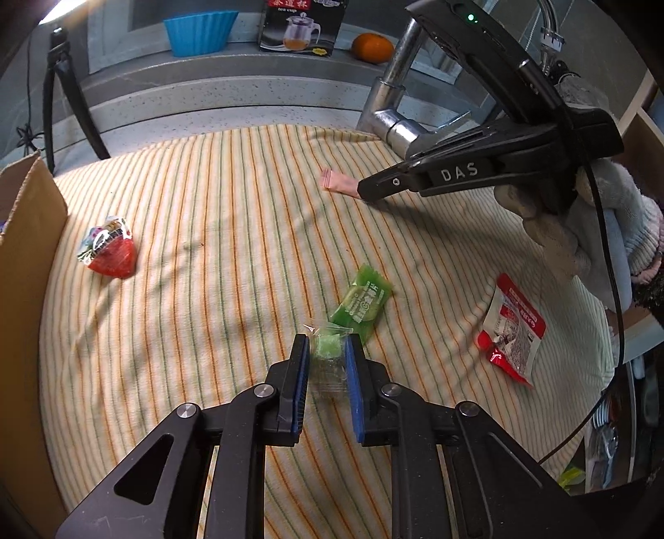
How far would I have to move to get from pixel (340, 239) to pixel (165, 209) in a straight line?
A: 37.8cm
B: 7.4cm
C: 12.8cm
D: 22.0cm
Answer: C
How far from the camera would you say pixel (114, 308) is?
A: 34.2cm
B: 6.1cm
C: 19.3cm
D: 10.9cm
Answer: D
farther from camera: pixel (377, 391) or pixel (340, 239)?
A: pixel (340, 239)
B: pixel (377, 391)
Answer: A
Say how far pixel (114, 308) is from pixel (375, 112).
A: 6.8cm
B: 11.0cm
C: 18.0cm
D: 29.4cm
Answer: D
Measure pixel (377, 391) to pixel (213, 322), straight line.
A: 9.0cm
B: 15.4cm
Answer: A
